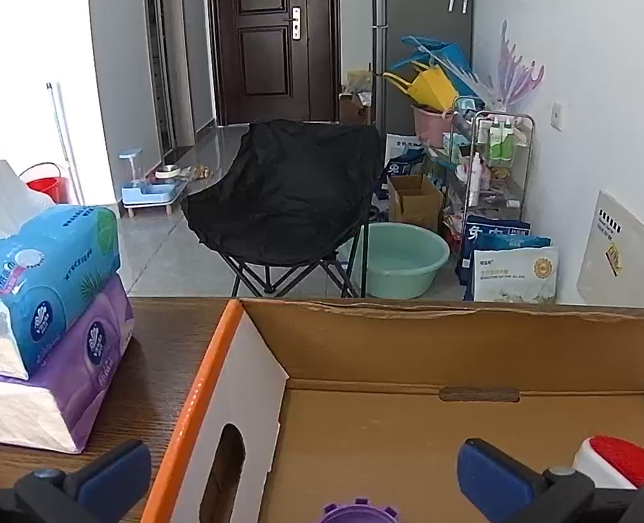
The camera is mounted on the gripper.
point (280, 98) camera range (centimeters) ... 429.4
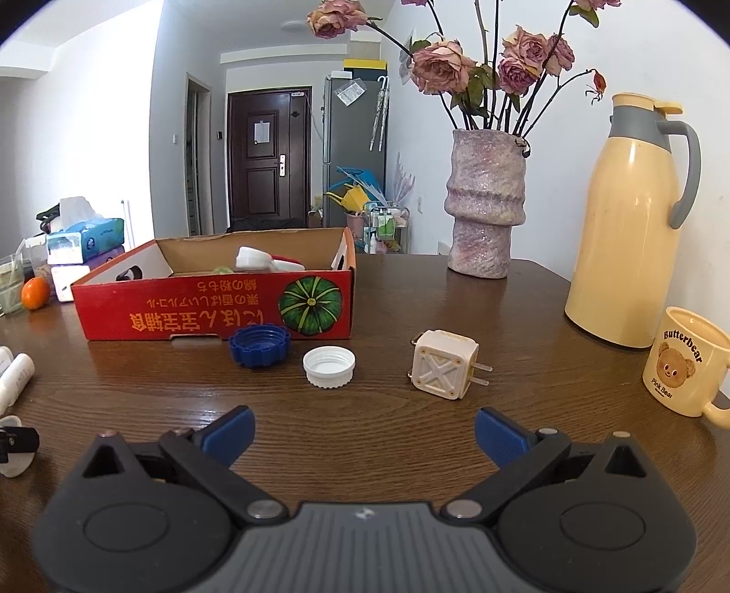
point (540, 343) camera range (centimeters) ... 33.1
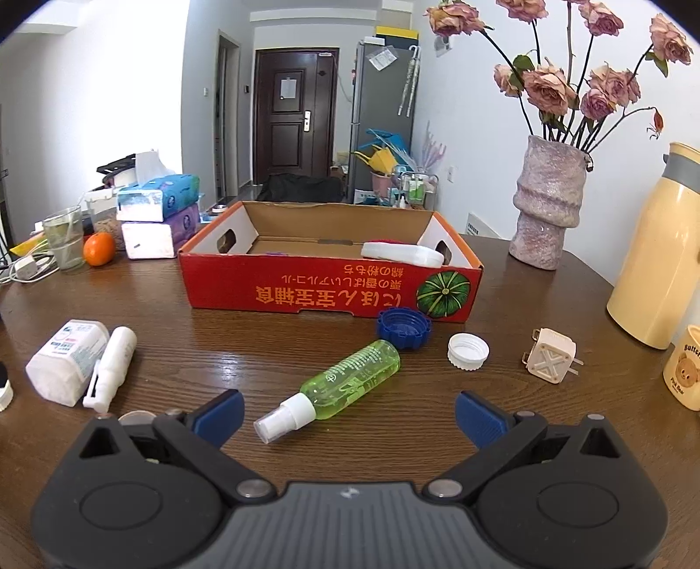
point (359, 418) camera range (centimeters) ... 24.0
